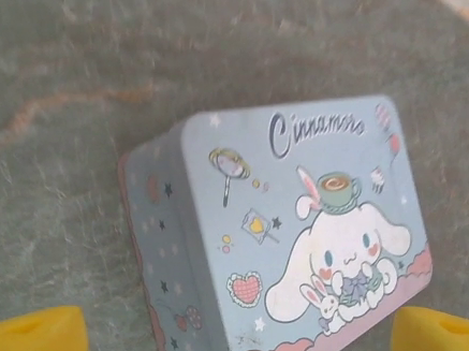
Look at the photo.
[request] Do we move right or left to line up with the tin at pixel column 313, row 235?
[reply] right
[request] How far away does the tin at pixel column 313, row 235 sit from the point where this was shot? Give it in mm. Digits only.
[reply] 214
